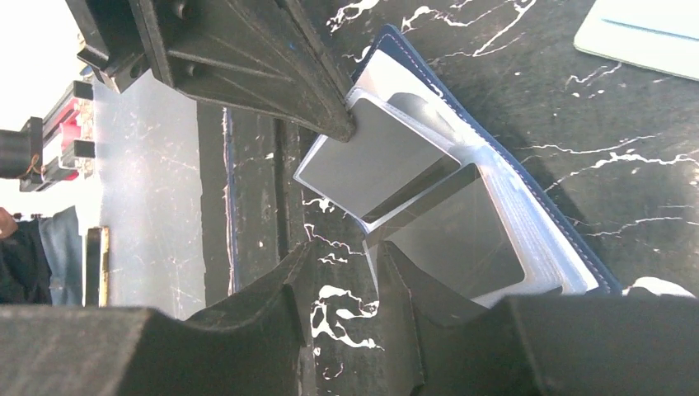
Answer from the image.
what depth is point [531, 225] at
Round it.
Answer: Estimated at 0.14 metres.
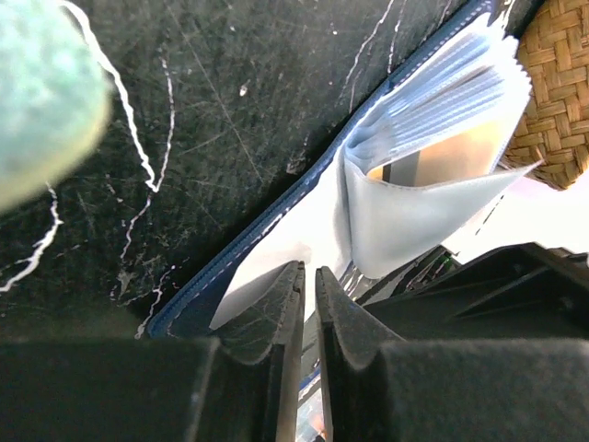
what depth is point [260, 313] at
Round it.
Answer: Estimated at 0.09 metres.
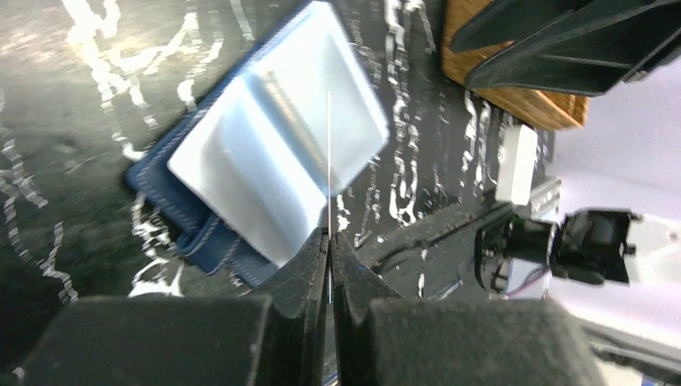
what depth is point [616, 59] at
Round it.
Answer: Estimated at 0.18 metres.
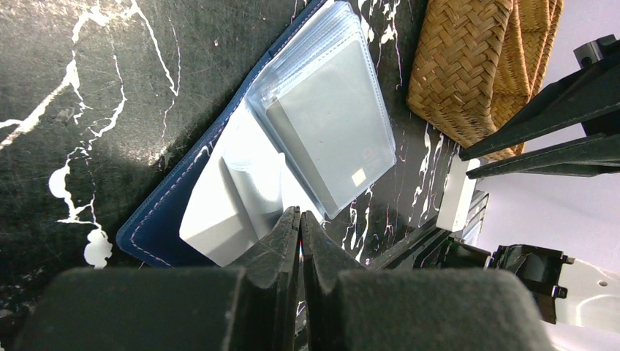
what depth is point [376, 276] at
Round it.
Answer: Estimated at 0.03 metres.
